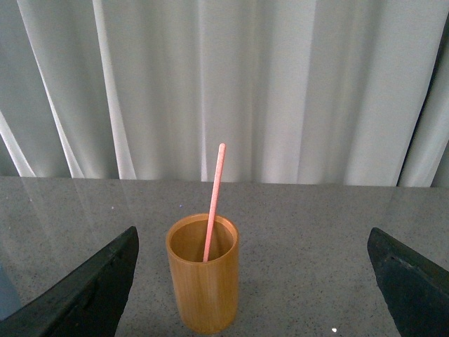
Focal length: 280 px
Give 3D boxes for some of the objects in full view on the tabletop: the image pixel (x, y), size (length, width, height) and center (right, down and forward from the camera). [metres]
1. orange cup: [206, 293]; [0.080, 0.080, 0.129]; [-0.024, 0.136, 0.344] m

